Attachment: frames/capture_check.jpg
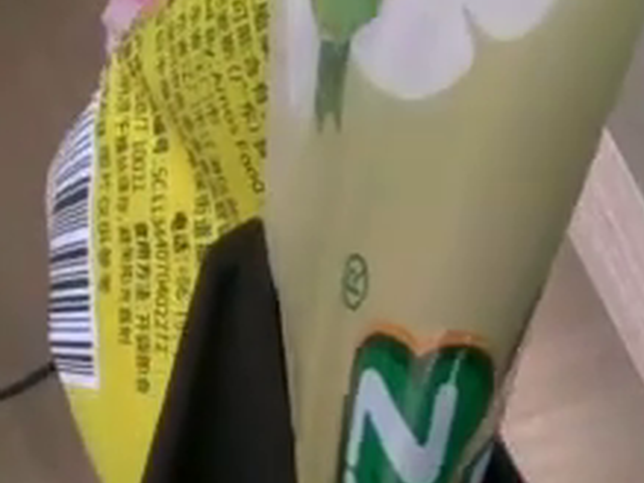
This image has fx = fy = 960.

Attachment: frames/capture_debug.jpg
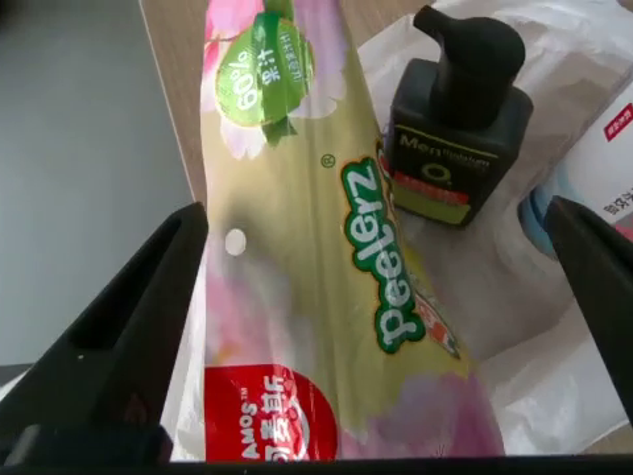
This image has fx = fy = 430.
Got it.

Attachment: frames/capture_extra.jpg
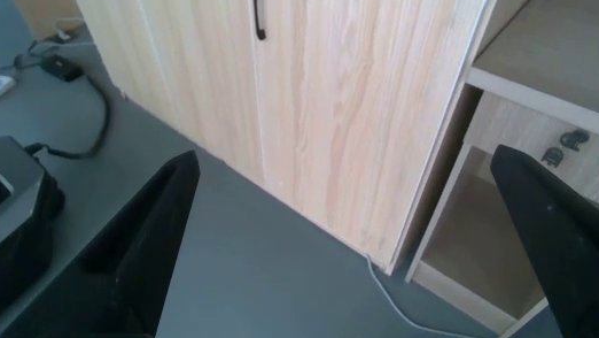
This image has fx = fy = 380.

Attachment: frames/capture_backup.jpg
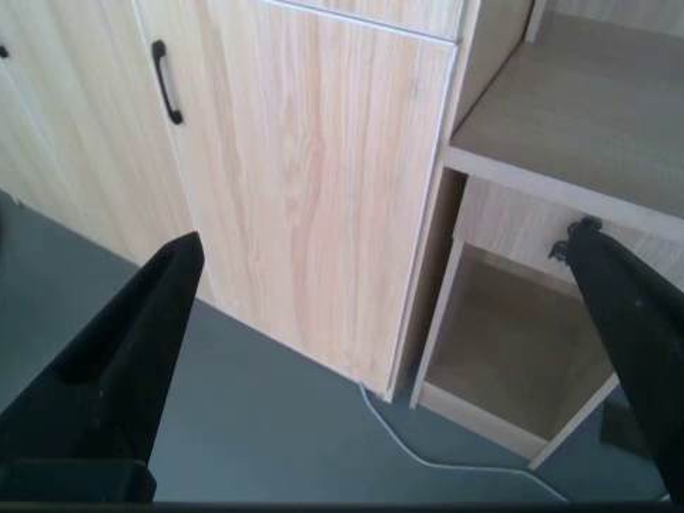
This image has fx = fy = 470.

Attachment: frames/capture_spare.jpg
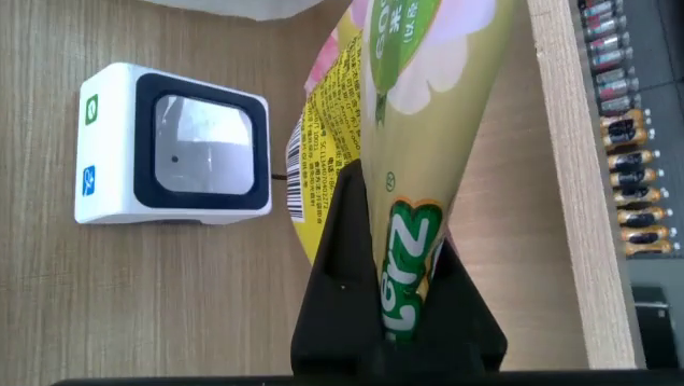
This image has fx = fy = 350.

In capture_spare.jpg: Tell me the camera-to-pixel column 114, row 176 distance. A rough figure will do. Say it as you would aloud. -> eighteen centimetres
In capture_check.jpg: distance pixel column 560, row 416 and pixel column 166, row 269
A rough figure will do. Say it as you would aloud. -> thirty-eight centimetres
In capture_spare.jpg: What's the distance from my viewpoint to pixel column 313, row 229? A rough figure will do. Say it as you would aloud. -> thirteen centimetres
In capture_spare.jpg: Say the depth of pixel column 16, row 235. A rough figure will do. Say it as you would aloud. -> nineteen centimetres
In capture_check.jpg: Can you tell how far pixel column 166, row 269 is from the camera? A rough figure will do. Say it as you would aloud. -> twelve centimetres
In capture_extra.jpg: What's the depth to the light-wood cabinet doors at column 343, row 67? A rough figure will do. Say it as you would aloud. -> seventy-one centimetres
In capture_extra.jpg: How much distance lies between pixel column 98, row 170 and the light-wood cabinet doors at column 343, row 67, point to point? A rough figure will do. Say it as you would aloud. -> ninety-three centimetres
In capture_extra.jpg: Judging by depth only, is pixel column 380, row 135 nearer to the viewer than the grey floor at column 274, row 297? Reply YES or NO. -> YES
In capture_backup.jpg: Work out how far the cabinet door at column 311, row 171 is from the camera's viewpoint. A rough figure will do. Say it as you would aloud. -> sixty-six centimetres
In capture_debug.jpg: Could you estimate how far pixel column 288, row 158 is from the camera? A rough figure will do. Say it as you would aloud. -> twelve centimetres
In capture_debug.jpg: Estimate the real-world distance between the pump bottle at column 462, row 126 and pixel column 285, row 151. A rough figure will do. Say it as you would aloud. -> seven centimetres
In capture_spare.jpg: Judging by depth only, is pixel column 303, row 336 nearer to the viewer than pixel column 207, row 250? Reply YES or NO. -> YES
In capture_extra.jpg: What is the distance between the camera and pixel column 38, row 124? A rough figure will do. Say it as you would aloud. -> one hundred thirty-eight centimetres
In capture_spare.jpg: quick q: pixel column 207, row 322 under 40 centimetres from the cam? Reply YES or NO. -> YES
